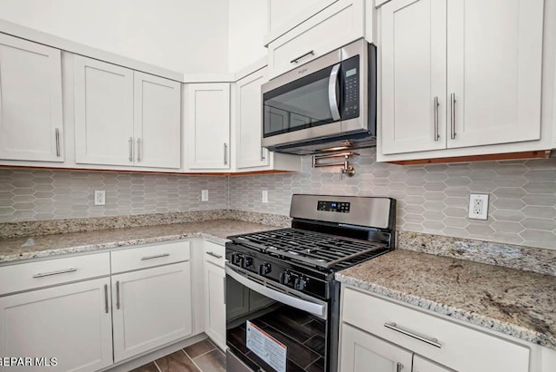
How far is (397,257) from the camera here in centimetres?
133

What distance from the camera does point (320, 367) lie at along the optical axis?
1.10m

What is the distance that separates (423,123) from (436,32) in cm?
37

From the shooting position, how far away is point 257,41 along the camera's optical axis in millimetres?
2629

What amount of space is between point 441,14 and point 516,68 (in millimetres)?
372

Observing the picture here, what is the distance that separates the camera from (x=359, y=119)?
125 centimetres

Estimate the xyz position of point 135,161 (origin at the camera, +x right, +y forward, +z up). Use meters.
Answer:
(-1.10, 2.04, 0.19)

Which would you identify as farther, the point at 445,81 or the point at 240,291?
the point at 240,291

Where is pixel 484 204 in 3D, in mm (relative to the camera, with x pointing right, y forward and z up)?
(975, 1231, -88)

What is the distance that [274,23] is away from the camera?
1.77 metres

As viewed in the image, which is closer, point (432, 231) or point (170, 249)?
point (432, 231)

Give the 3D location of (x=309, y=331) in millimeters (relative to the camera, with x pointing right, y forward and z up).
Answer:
(137, 1142, -632)

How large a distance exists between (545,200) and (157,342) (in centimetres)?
240

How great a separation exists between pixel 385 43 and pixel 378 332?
127 cm

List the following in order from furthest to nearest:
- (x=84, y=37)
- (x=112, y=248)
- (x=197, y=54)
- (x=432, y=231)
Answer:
(x=197, y=54), (x=84, y=37), (x=112, y=248), (x=432, y=231)

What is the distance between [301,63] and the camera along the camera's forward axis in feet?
5.10

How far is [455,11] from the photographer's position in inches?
40.5

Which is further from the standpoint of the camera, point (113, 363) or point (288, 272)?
point (113, 363)

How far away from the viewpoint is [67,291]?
156 centimetres

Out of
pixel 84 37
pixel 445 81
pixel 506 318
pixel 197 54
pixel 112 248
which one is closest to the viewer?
pixel 506 318

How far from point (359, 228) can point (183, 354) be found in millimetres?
1638

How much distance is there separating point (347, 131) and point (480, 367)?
3.26 feet

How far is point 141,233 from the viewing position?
2.02 meters
